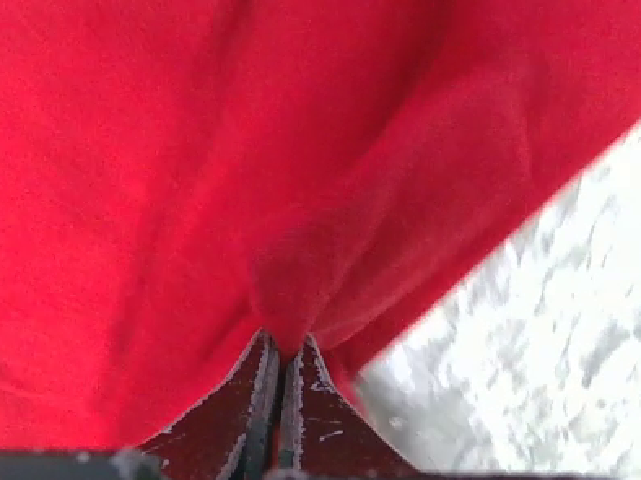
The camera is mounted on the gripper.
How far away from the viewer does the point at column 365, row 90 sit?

21.4 cm.

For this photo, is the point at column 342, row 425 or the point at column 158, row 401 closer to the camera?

Closer: the point at column 342, row 425

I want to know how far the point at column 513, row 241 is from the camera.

The camera is 23.6 cm from the point at column 513, row 241.

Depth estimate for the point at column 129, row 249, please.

Somewhere near 22.4 cm.

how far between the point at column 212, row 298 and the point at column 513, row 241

roughly 11.2 cm

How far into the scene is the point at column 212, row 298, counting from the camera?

Approximately 22.8 cm.

